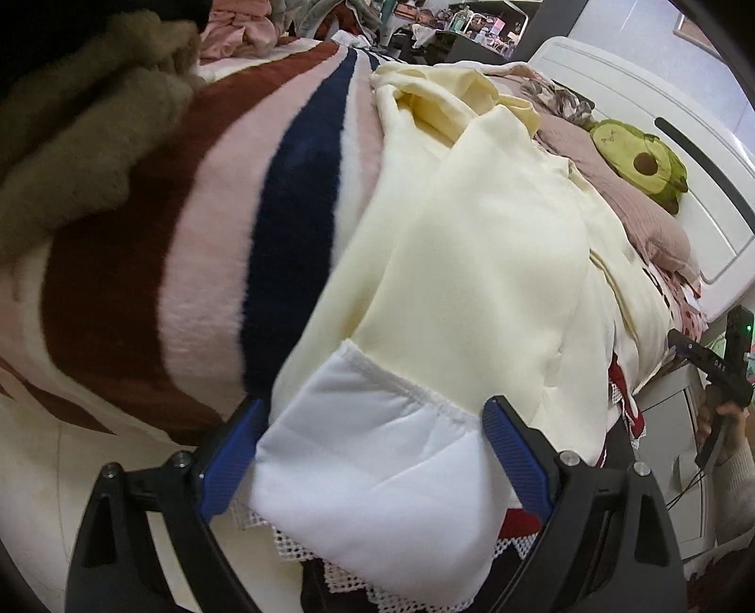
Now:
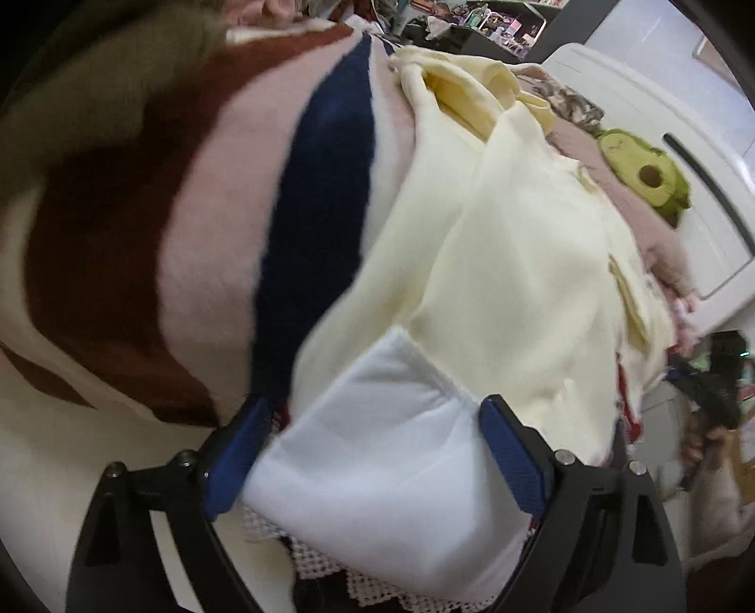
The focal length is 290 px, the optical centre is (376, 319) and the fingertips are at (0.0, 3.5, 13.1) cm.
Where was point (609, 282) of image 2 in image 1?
[596, 279]
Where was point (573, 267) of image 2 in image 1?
[548, 267]
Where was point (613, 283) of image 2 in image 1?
[601, 279]
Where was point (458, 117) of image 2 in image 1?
[438, 133]
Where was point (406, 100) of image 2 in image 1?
[380, 123]
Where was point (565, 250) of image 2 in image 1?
[538, 251]
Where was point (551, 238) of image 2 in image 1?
[521, 242]
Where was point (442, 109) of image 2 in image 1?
[420, 126]
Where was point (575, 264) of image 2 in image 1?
[551, 265]
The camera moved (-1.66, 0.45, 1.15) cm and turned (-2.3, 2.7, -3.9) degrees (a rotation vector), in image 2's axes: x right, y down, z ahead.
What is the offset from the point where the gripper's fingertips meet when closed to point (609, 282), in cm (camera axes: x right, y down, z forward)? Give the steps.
Match in image 1: (596, 279)
Lens distortion: too large to triangulate
Estimated depth ≈ 16.5 cm
Right of the camera ≈ 17.6 cm
Down from the camera ≈ -2.8 cm
Offset = (right, down, depth) − fingertips = (17.6, -2.8, 16.5) − (0.0, 3.5, 13.1) = (17.6, -6.3, 3.4) cm
Would closing now pinch that exact spot? no
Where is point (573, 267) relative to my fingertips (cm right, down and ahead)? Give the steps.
Match in image 1: (548, 267)
Lens distortion: too large to triangulate
Estimated depth ≈ 13.7 cm
Right of the camera ≈ 11.4 cm
Down from the camera ≈ -3.0 cm
Offset = (right, down, depth) − fingertips = (11.4, -3.0, 13.7) − (0.0, 3.5, 13.1) = (11.4, -6.5, 0.6) cm
Would closing now pinch that exact spot? no
